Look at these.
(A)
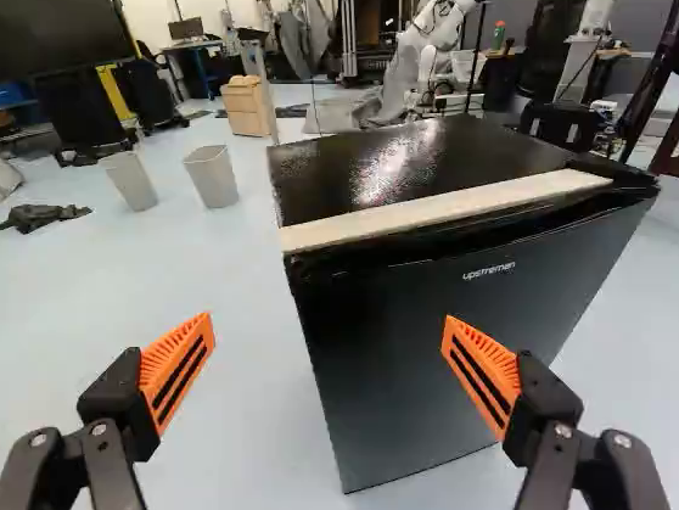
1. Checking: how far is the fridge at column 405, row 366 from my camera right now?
Looks like 45 cm.
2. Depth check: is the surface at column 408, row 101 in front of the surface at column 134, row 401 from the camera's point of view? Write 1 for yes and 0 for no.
0
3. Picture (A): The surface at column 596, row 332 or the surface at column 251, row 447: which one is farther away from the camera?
The surface at column 596, row 332 is more distant.
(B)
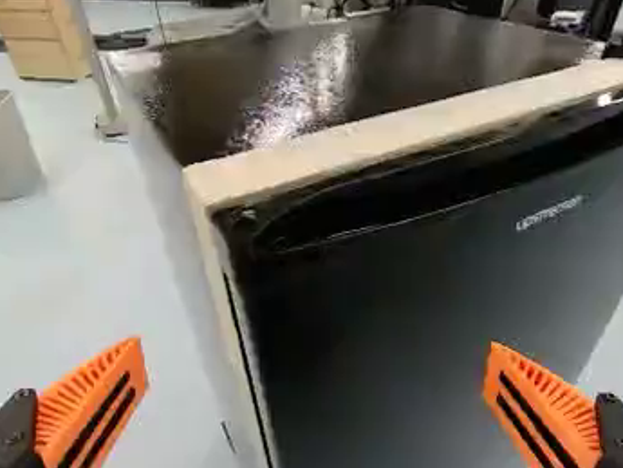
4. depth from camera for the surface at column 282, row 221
I'd say 22 cm.
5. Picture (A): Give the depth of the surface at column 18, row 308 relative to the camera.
It's 144 cm away.
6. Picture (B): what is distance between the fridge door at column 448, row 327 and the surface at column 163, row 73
I get 35 cm.
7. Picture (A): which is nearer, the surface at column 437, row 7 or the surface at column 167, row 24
I'd say the surface at column 437, row 7.
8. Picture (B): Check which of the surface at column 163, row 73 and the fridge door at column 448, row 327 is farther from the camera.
That's the surface at column 163, row 73.
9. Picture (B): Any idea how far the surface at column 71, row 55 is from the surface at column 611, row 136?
roughly 343 cm
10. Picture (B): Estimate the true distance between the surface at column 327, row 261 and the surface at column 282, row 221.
Estimated: 3 cm.
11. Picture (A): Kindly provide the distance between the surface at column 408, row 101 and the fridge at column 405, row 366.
I get 244 cm.
